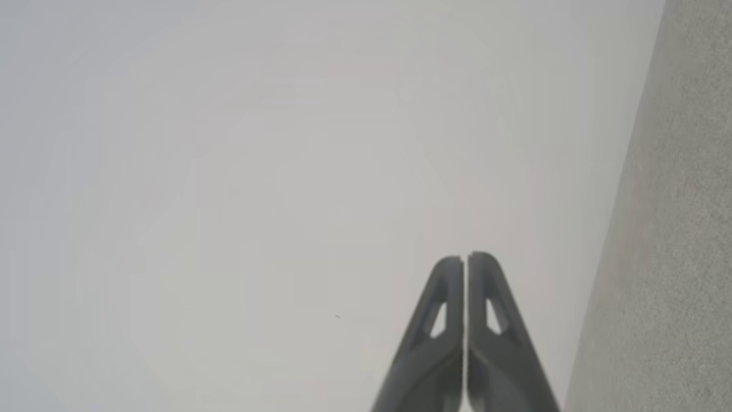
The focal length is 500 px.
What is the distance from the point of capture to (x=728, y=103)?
0.720ft

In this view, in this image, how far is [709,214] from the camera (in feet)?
0.773

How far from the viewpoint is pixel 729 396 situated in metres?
0.213

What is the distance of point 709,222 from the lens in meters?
0.235

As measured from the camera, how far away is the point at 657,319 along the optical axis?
29.9 cm

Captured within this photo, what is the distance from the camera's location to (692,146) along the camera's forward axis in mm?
257

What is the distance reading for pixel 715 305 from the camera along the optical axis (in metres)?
0.227
